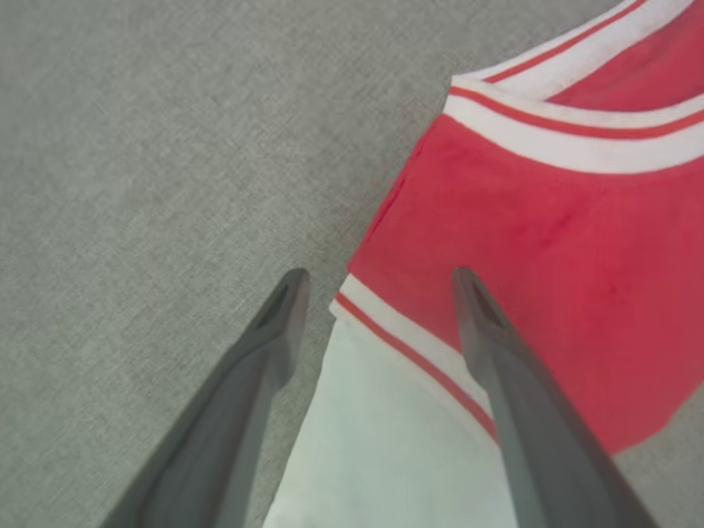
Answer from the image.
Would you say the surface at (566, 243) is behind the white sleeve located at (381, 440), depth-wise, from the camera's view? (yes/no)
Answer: no
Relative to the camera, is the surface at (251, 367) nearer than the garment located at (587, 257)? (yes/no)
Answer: yes
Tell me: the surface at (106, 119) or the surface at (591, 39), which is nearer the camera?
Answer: That would be the surface at (591, 39).
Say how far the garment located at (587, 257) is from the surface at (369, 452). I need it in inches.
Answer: That's roughly 4.2 in.
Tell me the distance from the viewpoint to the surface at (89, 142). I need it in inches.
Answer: Around 6.1 in.
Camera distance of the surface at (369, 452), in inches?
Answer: It's about 5.4 in away.
